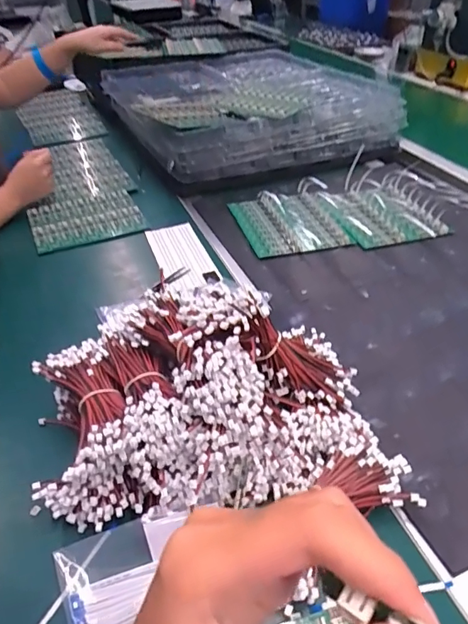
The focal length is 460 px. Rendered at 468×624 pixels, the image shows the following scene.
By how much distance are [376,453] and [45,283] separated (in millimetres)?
564

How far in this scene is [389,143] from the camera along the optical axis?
1.018 metres

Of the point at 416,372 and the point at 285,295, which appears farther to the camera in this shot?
the point at 285,295

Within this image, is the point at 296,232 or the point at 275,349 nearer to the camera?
the point at 275,349

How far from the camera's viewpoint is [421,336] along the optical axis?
593 mm

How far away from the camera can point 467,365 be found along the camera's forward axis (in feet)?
1.826

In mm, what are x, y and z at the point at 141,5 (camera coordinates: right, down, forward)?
(-425, -1413, 2116)

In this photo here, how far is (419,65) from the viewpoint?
149.9cm

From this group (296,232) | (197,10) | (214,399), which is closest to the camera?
(214,399)

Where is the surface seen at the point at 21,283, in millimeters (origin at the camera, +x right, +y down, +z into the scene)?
(-362, -49, 780)

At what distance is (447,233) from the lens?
2.549ft

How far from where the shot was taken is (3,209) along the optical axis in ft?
2.748

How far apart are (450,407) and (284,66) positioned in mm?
1073

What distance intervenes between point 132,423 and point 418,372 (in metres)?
0.346

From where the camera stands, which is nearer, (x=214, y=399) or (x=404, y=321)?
(x=214, y=399)

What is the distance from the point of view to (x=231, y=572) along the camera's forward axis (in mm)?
128

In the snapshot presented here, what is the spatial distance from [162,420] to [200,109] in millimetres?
764

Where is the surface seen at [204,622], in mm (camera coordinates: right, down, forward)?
(-8, 87, 128)

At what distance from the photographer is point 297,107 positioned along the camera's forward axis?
903mm

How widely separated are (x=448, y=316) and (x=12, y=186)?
0.758m

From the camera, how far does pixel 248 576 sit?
0.420ft

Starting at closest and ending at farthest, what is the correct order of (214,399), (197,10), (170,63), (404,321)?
(214,399) → (404,321) → (170,63) → (197,10)

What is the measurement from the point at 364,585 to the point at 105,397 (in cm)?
36.9
